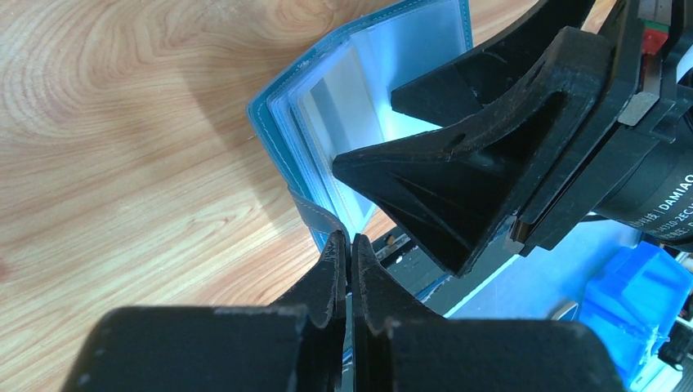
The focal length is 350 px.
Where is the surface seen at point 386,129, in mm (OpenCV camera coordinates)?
(21, -44, 221)

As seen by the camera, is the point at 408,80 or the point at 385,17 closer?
the point at 385,17

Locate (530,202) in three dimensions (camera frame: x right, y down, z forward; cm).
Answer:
(5.7, 0.1, 11.2)

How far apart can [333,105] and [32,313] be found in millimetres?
172

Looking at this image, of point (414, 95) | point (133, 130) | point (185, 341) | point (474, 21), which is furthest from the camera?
point (474, 21)

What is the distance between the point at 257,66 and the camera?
6.88 inches

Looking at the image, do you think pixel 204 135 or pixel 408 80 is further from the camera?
pixel 408 80

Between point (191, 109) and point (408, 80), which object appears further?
point (408, 80)

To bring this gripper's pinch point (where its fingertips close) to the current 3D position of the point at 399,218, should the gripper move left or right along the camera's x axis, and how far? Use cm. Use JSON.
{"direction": "right", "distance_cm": 2.3}

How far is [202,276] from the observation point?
203mm

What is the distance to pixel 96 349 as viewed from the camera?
32mm

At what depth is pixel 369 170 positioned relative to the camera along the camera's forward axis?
15.8 centimetres

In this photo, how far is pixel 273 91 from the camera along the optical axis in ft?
0.522

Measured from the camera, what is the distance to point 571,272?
57.4cm

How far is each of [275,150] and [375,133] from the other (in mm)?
74

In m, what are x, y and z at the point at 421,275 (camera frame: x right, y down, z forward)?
(0.063, 0.071, 0.329)

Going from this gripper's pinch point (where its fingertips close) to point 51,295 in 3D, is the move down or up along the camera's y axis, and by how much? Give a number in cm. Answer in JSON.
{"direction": "down", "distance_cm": 2.7}

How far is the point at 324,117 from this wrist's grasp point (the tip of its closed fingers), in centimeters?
6.6

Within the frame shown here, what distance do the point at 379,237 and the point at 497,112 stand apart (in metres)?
0.183

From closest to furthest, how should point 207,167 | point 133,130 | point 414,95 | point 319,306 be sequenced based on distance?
point 319,306 < point 133,130 < point 207,167 < point 414,95

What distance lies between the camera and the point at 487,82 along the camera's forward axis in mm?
177

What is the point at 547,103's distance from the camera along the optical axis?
0.089 m

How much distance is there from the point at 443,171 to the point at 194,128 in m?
0.119

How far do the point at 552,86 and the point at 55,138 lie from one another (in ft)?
0.581

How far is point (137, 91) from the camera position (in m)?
0.151

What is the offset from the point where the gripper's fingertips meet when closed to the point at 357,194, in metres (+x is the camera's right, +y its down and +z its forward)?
(0.004, -0.020, 0.059)
